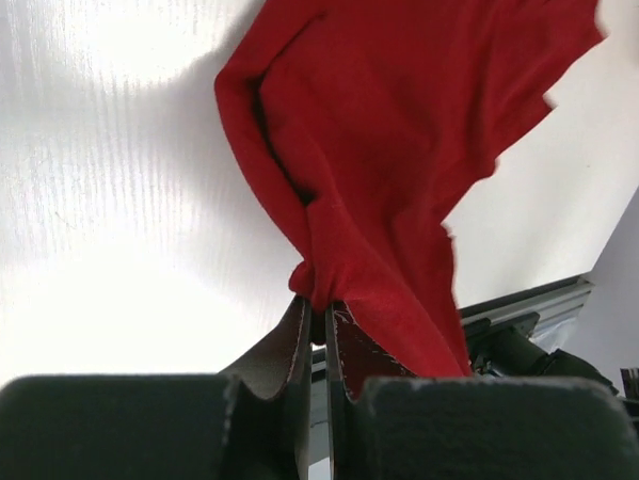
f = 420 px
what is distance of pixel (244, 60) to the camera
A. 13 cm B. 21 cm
B
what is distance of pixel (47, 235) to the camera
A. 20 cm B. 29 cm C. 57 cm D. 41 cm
A
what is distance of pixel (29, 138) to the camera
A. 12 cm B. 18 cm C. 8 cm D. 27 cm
B
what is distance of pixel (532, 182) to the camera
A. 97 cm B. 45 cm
B
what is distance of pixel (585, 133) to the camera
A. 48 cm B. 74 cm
A
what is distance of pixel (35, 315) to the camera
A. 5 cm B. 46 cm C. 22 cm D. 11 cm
C
